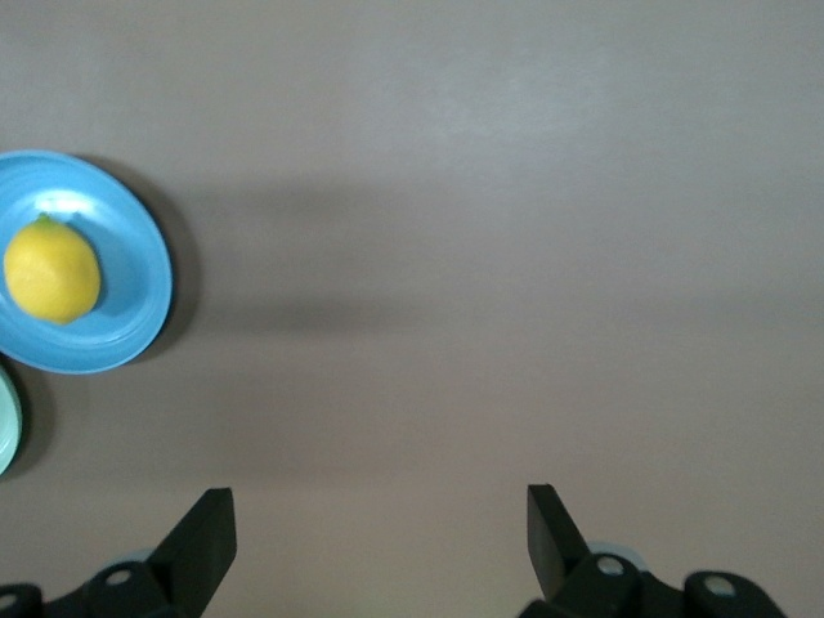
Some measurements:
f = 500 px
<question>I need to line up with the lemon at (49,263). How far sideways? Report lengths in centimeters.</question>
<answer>Left by 28.0 centimeters.</answer>
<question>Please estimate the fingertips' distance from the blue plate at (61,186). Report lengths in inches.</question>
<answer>Around 17.0 inches.</answer>
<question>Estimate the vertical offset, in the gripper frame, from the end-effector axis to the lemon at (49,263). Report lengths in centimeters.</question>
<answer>Up by 7.1 centimeters.</answer>
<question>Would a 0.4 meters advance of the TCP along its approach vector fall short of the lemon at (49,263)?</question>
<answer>No.</answer>
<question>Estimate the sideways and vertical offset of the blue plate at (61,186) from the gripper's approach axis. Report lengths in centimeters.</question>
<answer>Left by 29.4 centimeters, up by 13.7 centimeters.</answer>
